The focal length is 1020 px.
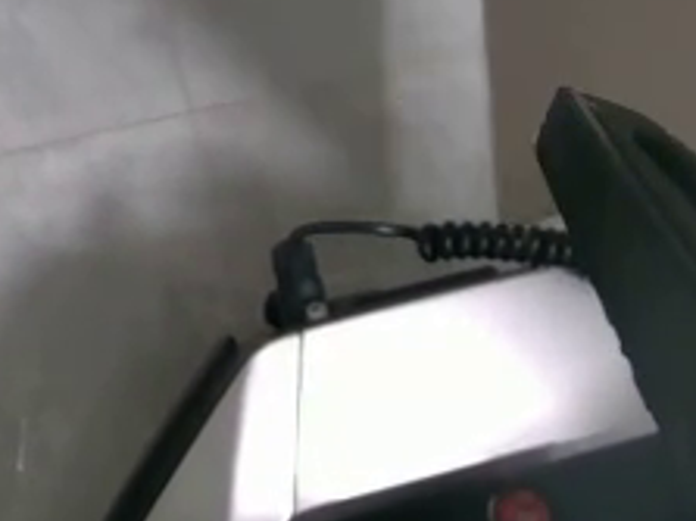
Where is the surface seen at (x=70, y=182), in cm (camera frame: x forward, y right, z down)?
(74.4, -20.9, -5.8)

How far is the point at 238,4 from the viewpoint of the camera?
2.638 ft

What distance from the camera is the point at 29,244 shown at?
0.730 metres

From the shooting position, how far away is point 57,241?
2.418ft

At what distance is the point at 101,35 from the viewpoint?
763 millimetres

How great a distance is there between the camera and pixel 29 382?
721mm

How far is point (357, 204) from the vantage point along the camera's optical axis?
821 millimetres

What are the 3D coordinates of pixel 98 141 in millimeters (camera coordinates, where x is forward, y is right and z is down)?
(754, -190, -89)

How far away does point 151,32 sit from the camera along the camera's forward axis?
77.7cm

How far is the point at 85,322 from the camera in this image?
0.739 meters

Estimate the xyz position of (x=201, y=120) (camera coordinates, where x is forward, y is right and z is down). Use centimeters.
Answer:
(78.4, -11.5, -10.9)

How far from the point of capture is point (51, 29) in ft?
2.459
